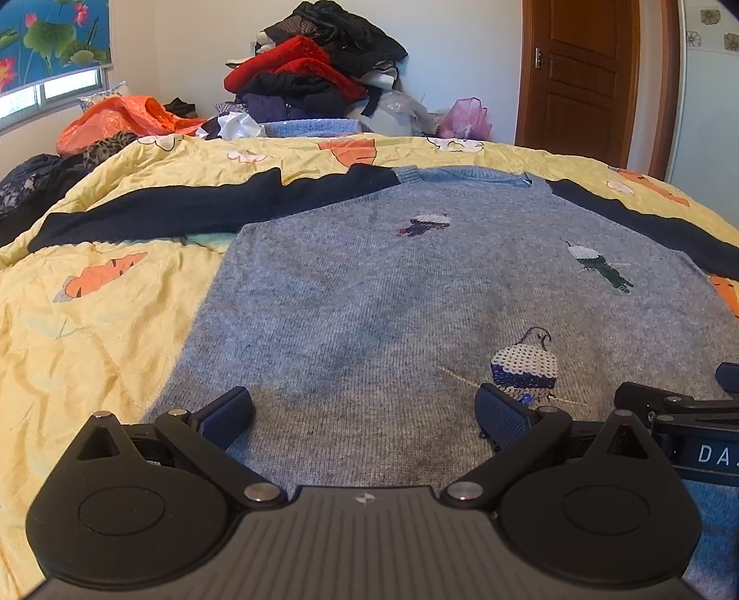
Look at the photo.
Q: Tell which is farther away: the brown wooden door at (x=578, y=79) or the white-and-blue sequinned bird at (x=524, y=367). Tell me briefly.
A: Looks like the brown wooden door.
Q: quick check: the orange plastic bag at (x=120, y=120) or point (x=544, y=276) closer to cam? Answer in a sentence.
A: Point (x=544, y=276) is nearer.
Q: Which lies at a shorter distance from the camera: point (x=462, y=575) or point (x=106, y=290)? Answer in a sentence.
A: Point (x=462, y=575) is nearer.
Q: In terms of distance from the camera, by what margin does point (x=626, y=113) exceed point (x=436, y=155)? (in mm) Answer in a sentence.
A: It's 1101mm farther away.
